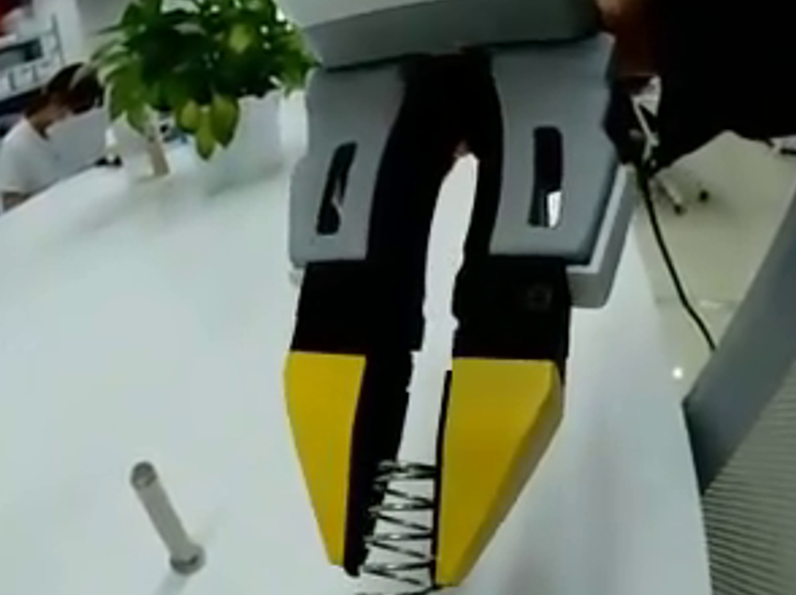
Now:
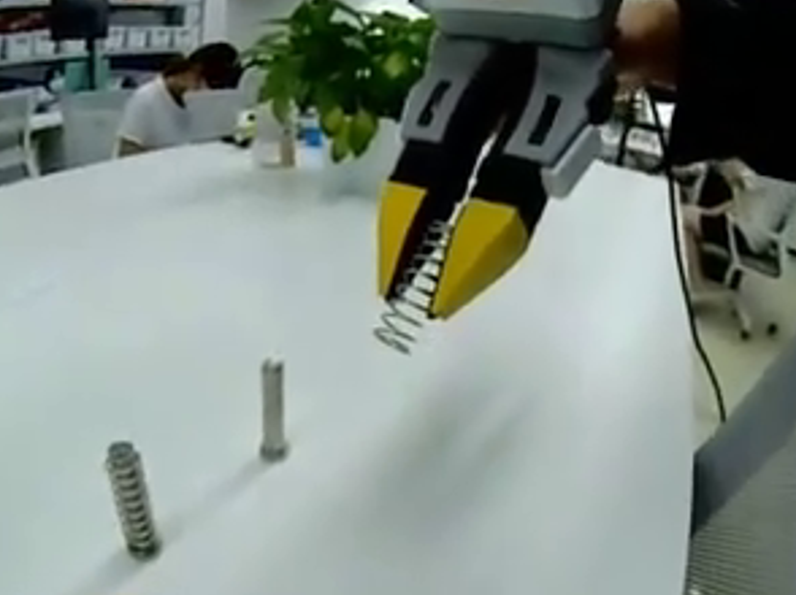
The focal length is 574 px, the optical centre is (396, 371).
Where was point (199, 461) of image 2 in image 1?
[111, 592]
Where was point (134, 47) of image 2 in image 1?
out of view
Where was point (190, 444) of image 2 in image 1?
[99, 572]
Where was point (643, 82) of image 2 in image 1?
moved
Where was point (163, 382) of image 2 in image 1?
[58, 493]
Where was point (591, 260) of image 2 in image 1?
hidden
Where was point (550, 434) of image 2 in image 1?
hidden
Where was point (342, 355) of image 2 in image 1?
[245, 397]
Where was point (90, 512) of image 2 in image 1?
out of view
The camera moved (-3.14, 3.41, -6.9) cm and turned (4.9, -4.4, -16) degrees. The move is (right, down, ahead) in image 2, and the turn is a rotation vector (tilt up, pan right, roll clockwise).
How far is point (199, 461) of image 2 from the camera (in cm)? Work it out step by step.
Match in image 1: (111, 592)
Lens distortion: too large to triangulate
Depth ≈ 29.8 cm
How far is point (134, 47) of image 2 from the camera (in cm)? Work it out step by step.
Match in image 1: out of view, so can't triangulate
Depth ≈ 480.7 cm
